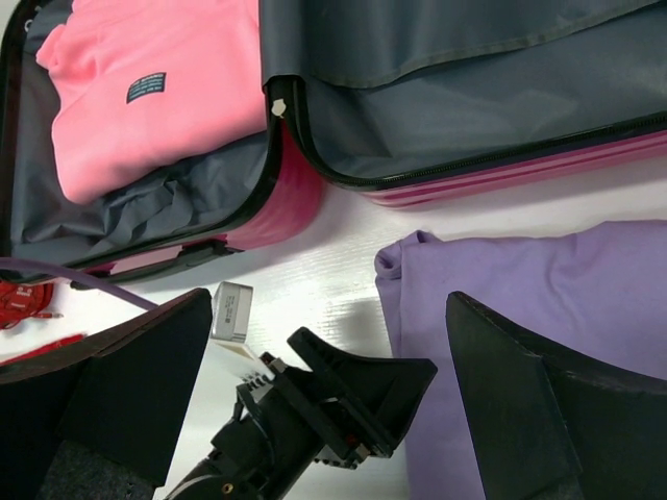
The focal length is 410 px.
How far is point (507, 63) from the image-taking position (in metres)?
0.368

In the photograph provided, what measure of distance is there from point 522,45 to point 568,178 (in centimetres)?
12.7

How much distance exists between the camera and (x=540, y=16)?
35.4cm

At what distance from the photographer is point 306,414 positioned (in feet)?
0.828

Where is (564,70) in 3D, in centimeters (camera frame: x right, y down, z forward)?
(19.2, -15.3, 35.0)

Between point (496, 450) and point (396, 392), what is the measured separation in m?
0.192

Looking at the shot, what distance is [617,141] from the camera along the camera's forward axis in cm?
25.3

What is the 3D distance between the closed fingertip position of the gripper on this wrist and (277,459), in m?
0.150

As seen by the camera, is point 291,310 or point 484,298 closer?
point 484,298

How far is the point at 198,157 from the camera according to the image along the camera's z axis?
484 mm

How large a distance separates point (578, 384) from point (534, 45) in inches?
14.97

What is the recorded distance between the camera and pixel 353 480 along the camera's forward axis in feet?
1.245

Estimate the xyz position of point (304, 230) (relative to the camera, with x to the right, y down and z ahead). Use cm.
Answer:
(-4.1, -1.8, 44.4)

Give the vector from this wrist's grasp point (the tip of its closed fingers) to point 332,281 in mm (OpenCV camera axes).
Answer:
(-4, 17, 273)

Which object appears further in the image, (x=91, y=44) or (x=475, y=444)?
(x=91, y=44)

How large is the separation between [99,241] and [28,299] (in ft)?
0.498

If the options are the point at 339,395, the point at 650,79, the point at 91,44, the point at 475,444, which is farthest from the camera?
the point at 91,44

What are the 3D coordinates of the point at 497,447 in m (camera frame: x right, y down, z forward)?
(0.038, 0.049, 0.099)

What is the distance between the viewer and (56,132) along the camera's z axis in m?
0.538

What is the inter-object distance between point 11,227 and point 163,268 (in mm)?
242

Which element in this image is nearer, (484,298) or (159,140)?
(484,298)

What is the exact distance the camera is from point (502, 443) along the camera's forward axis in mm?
96

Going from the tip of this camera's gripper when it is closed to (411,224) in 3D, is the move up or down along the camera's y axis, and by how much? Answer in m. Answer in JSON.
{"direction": "up", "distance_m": 0.041}

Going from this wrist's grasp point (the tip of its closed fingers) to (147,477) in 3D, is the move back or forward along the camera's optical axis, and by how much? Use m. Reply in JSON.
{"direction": "back", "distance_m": 0.046}

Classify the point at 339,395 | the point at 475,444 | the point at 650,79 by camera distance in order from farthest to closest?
the point at 650,79, the point at 339,395, the point at 475,444

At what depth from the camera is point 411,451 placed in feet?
1.150

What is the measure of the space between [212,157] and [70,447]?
43.6 centimetres
